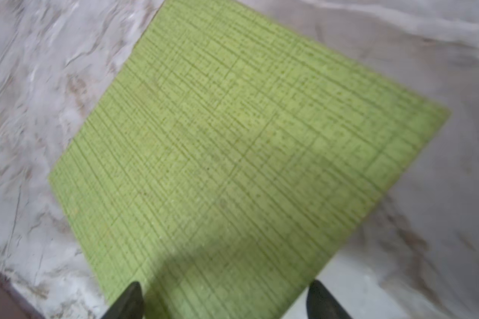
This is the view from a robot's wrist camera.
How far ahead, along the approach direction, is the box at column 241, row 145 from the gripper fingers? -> 0.024 m
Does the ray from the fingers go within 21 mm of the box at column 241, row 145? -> nope
